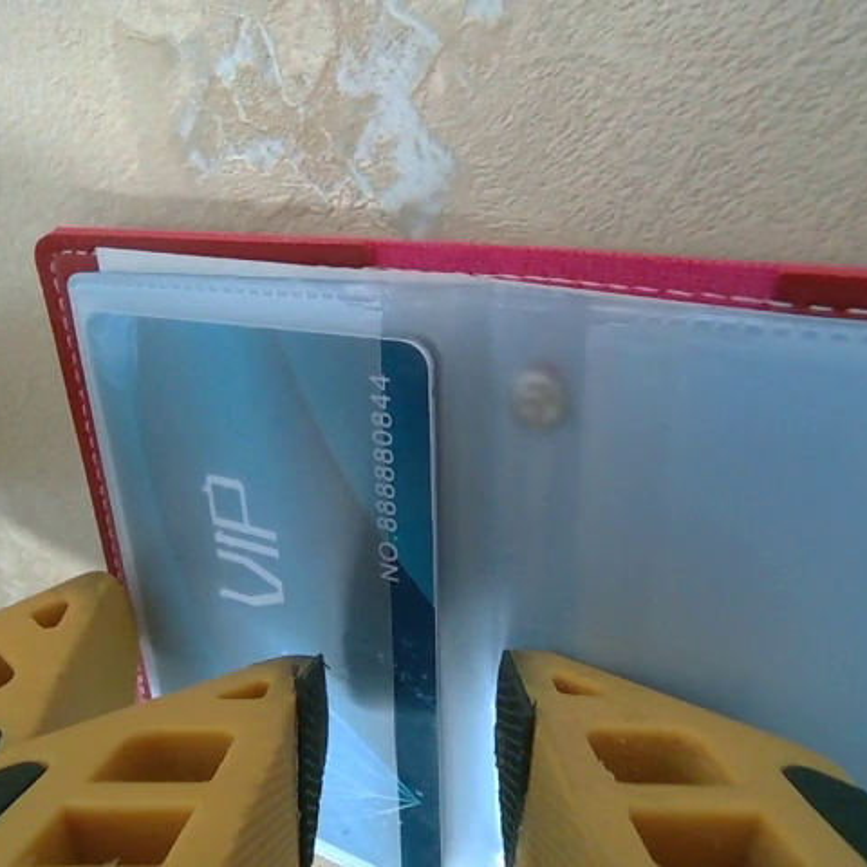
Question: Lining up with the card holder at (78, 362) — what's the left/right and up/down move for the gripper?
Options: right: 0.051 meters / up: 0.034 meters | right: 0.051 meters / down: 0.034 meters | left: 0.051 meters / down: 0.034 meters | left: 0.051 meters / up: 0.034 meters
Answer: left: 0.051 meters / up: 0.034 meters

Question: Relative to the hand, does the sleeve at (701, 542) fall on the left or right?
Options: right | left
Answer: right

Question: How far do you have to raise or lower the gripper, in its own frame, to point straight at the VIP card at (250, 488)?
Options: down: 0.021 meters | up: 0.021 meters
Answer: up: 0.021 meters

